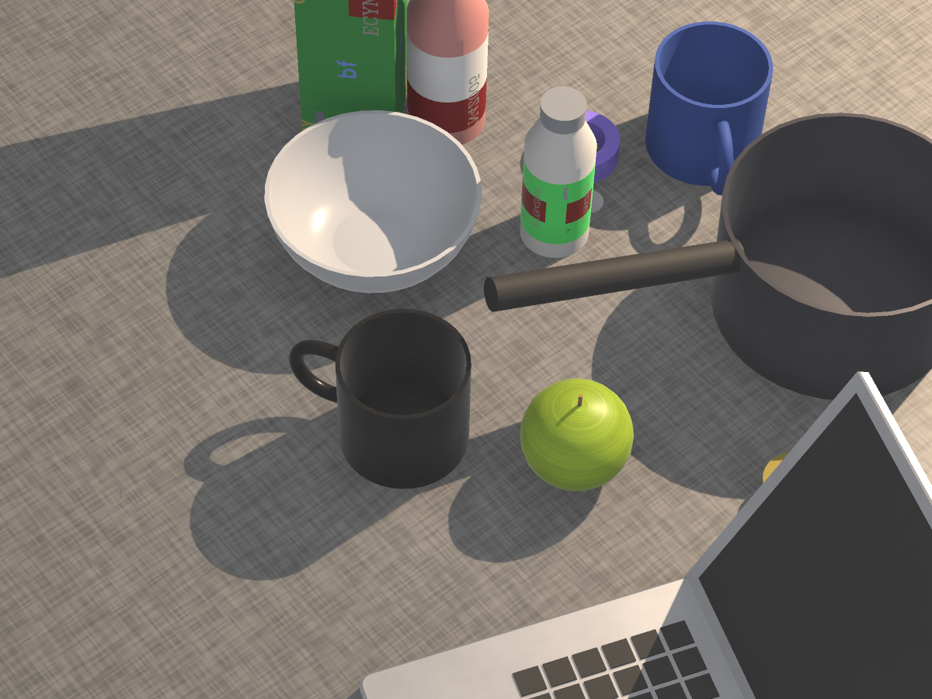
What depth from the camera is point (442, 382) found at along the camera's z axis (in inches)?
58.03

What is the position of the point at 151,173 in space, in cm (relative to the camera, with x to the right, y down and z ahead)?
(-22.1, -12.4, 159.5)

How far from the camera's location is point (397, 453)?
1410mm

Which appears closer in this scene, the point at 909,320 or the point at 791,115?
the point at 909,320

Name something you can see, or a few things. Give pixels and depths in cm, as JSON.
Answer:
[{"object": "pot", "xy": [813, 241], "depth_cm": 156.3}, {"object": "bottle", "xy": [558, 175], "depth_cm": 148.6}]

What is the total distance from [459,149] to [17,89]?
339 millimetres

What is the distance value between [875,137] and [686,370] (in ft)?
0.666

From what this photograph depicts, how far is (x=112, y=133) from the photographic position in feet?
5.302

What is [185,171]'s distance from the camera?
1596 millimetres

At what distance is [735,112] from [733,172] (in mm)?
75

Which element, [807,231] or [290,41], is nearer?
[807,231]

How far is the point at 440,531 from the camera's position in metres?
1.425

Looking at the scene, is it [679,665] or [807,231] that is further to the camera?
[807,231]

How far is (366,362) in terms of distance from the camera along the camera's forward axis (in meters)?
1.457

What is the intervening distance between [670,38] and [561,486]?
0.346 m

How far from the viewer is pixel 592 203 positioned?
1582 mm

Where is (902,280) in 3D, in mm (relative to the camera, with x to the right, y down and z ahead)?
(297, -47, 1544)

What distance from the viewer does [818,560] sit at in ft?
4.242
